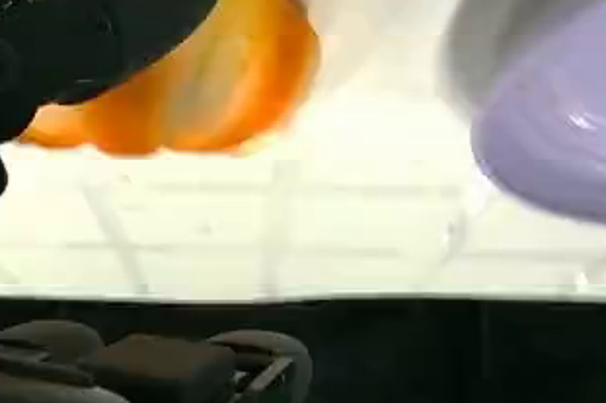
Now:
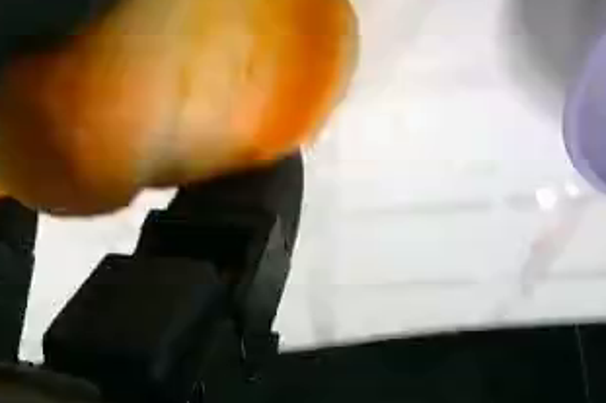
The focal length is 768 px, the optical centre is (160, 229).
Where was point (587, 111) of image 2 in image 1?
[491, 132]
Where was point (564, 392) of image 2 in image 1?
[467, 363]
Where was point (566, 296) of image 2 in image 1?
[473, 275]
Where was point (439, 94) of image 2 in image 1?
[385, 104]
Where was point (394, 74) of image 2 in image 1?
[352, 86]
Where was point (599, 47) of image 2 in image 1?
[498, 92]
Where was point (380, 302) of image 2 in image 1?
[318, 268]
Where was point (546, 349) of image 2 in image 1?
[456, 324]
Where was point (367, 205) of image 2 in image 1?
[318, 185]
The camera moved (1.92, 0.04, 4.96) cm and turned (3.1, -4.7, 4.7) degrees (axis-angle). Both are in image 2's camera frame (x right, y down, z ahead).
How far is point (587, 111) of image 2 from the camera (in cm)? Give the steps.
In image 1: (491, 132)
Lens distortion: small
Corrected for the turn = (491, 132) rotated by (-3.1, 4.7, -4.7) degrees = (558, 141)
Shift in y = 141 - 111 = 30 px
Pixels from centre = 141 - 229 = -88 px
Depth = (focal length · move down - pixels from centre · move ahead) / shift = (768 · 0.04 - (-88) · 4.96) / 30 = (30.72 - (-436.48)) / 30 = 467.2 / 30 = 15.6 cm
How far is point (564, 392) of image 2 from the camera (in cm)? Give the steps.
In image 1: (467, 363)
Lens distortion: small
Corrected for the turn = (467, 363) rotated by (-3.1, 4.7, -4.7) degrees = (559, 383)
Shift in y = 383 - 392 = -9 px, too small to triangulate
Depth by eye ≈ 68.7 cm
